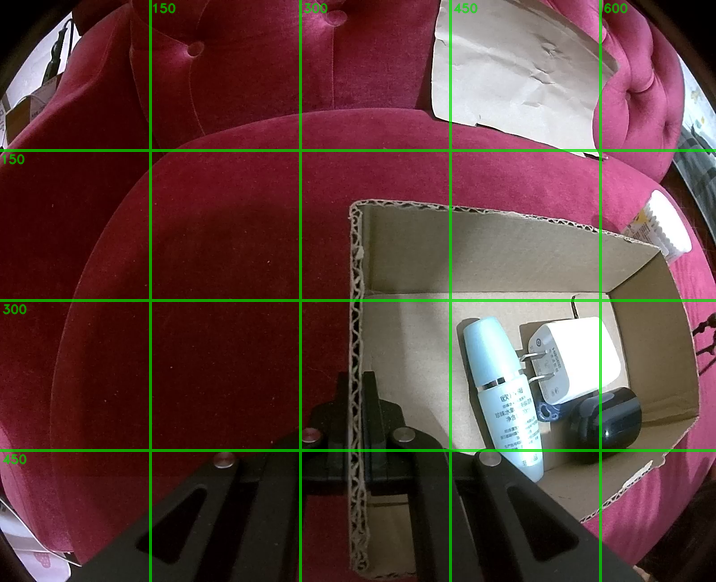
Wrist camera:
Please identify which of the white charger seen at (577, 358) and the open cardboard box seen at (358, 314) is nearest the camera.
The open cardboard box
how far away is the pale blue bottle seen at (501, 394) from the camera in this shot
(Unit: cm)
About 10.7 cm
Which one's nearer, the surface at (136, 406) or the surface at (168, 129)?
The surface at (136, 406)
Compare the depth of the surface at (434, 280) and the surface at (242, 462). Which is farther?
The surface at (434, 280)
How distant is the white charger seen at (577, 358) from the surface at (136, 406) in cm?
About 25.4 cm
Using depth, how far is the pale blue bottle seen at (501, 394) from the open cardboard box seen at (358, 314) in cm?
About 8.2 cm
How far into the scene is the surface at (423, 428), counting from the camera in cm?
About 12.2 cm
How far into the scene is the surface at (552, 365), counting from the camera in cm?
About 11.2 cm
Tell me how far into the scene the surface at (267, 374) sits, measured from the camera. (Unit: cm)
About 13.5 cm
